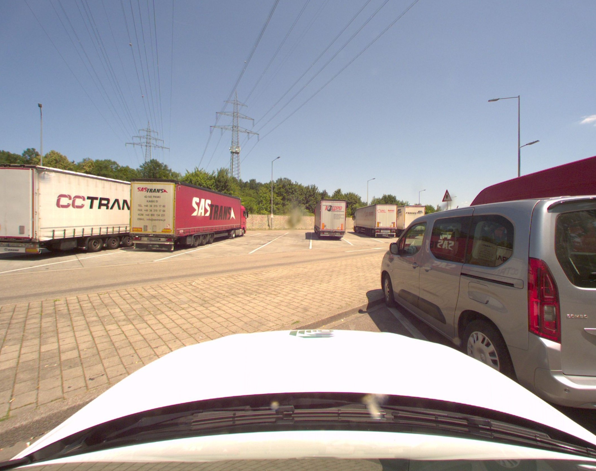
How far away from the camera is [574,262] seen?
205cm

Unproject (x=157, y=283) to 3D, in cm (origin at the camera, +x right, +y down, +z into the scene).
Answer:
(-334, 112, 668)

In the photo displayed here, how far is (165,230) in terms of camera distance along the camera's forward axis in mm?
15368

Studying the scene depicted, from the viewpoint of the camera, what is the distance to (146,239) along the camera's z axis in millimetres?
15688

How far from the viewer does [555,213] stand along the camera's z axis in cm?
203

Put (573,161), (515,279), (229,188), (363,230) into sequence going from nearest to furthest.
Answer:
(515,279)
(573,161)
(363,230)
(229,188)

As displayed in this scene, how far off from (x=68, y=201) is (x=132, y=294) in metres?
11.0

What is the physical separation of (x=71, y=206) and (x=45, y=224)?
1560mm

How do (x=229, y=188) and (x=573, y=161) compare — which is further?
(x=229, y=188)

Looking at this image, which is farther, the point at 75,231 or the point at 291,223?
the point at 291,223

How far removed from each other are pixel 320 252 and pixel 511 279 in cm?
1390

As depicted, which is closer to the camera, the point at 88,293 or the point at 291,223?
the point at 88,293

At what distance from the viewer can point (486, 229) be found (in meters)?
2.77

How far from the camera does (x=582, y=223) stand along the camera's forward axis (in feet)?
6.88

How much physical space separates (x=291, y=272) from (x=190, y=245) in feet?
38.0

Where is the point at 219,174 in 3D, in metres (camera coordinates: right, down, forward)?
(-12.99, -10.05, 45.19)

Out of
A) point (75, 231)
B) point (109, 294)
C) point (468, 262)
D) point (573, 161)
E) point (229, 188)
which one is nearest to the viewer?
point (468, 262)

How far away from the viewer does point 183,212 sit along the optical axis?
643 inches

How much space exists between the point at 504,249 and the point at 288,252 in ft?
46.9

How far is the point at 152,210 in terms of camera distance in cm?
1534

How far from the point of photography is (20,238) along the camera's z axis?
39.3 ft

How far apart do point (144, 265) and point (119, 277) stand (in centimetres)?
298

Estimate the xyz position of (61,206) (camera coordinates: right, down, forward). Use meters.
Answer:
(-10.86, -1.34, 12.93)
